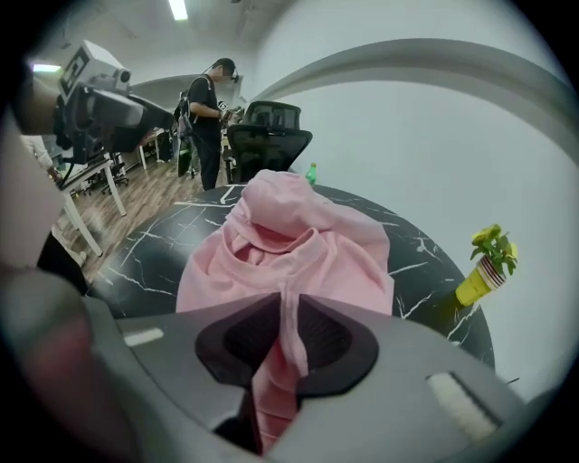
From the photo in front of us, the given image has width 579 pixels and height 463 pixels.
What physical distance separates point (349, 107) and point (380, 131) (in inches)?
12.68

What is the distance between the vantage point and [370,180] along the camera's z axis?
73.1 centimetres

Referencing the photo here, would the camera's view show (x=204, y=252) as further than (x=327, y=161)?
No

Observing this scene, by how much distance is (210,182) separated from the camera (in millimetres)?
1345

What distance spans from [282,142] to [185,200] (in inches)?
27.01

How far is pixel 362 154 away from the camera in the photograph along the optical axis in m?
0.738

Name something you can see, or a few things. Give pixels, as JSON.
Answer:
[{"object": "pink cloth", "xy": [287, 335]}, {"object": "person", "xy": [211, 108]}]

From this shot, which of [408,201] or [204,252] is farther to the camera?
[408,201]

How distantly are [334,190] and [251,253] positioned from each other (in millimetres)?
388

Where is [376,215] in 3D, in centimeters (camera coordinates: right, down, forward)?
(24.4, -3.5, 36.4)

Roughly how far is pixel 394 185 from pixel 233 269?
0.808 metres

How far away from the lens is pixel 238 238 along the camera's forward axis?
16.9cm

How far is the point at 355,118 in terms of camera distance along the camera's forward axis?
703mm

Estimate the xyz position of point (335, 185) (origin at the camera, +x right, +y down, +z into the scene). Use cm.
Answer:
(32.1, -32.3, 100.2)

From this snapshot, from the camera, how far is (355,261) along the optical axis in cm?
14.6

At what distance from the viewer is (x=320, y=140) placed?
3.401ft

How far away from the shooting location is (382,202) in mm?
694
